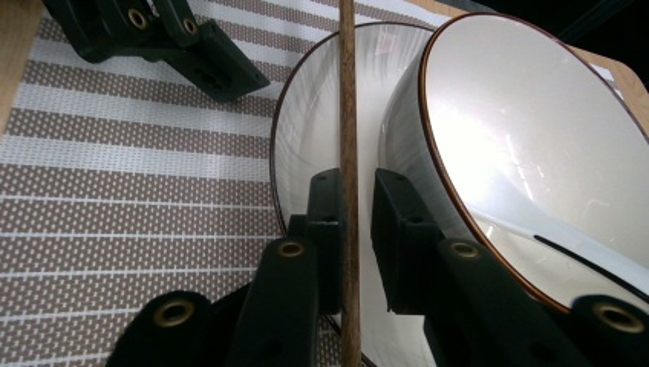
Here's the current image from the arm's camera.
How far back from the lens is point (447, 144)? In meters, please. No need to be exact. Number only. 0.14
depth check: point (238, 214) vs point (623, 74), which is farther point (623, 74)
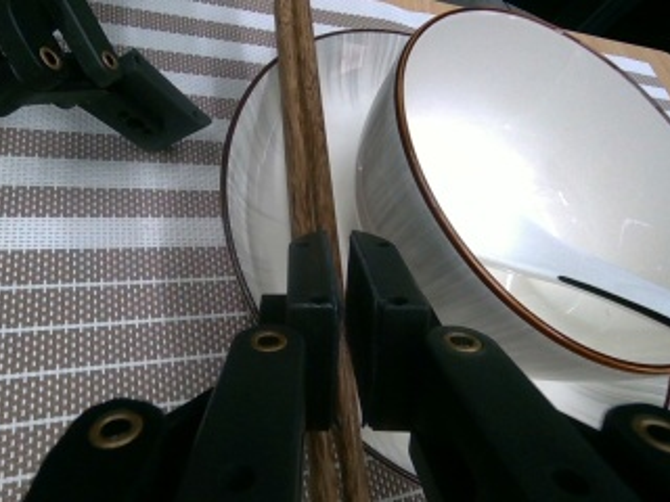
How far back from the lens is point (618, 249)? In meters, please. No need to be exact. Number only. 0.16
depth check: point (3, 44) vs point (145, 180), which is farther point (145, 180)
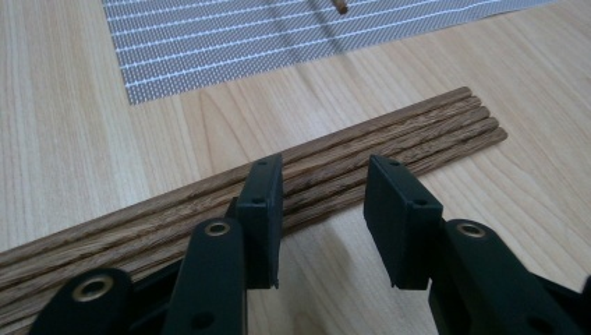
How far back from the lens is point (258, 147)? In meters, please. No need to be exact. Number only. 0.14
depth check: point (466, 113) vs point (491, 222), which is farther point (466, 113)
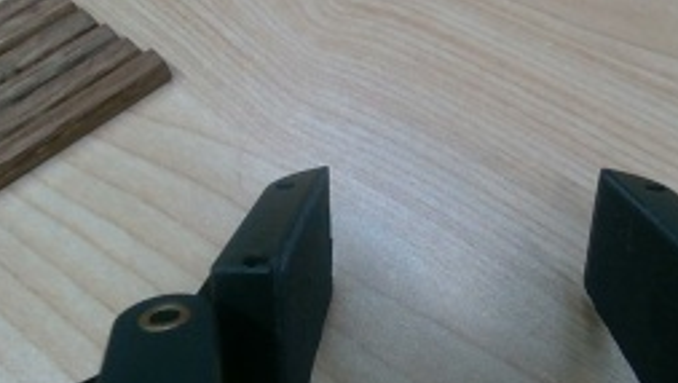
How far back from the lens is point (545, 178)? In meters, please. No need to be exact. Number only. 0.12
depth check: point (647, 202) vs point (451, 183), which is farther point (451, 183)
